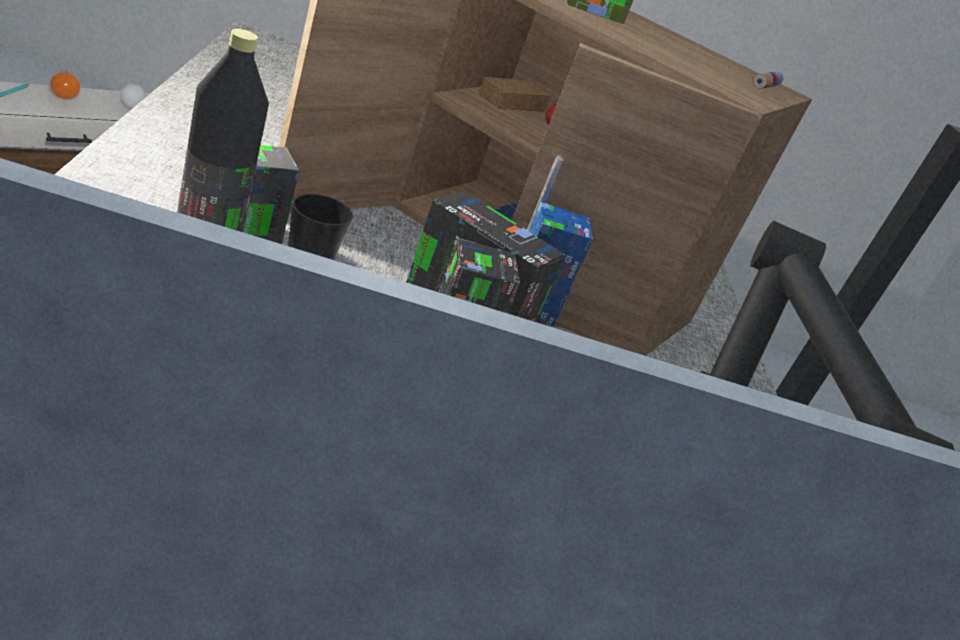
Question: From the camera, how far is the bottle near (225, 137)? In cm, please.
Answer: 106cm

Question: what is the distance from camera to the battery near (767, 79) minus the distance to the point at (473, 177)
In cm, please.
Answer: -44cm

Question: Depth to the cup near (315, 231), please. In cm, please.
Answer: 116cm

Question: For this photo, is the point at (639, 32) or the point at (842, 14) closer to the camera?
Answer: The point at (639, 32)

